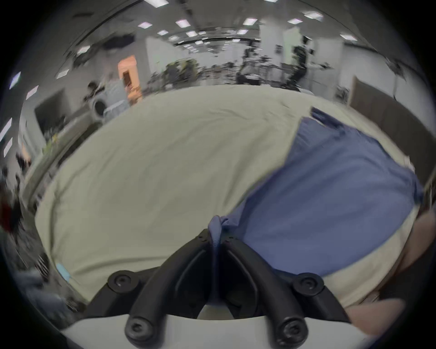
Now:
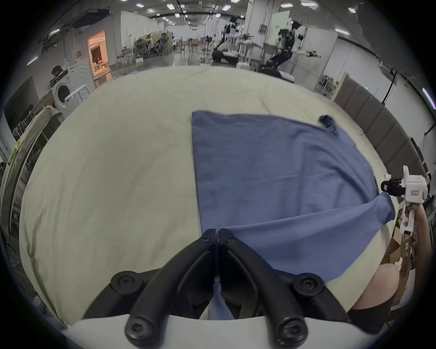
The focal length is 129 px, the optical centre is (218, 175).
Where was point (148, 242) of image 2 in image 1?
[203, 153]
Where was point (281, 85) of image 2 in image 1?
[297, 94]
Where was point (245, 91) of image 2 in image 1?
[266, 97]
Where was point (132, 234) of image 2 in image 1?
[191, 151]
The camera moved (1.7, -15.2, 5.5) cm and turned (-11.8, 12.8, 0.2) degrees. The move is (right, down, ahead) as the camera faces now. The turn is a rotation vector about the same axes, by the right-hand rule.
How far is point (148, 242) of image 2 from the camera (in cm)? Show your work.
Same point in image 1: (203, 153)
Lens distortion: too large to triangulate
Estimated depth: about 12.4 cm
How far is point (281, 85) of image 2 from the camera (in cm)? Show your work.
Same point in image 1: (297, 94)
Lens distortion: too large to triangulate
Estimated depth: about 56.9 cm
